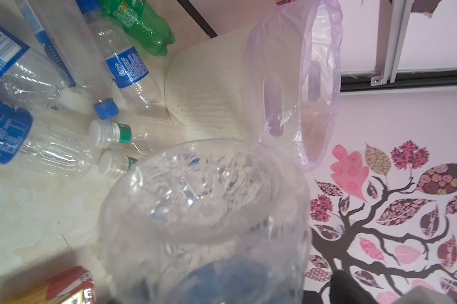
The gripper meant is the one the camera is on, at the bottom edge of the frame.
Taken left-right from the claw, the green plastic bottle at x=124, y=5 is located 16.8 centimeters left.
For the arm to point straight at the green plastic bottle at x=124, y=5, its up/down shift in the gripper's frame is 15.1 centimeters up.
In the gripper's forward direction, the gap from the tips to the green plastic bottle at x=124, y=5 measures 31.6 centimeters.
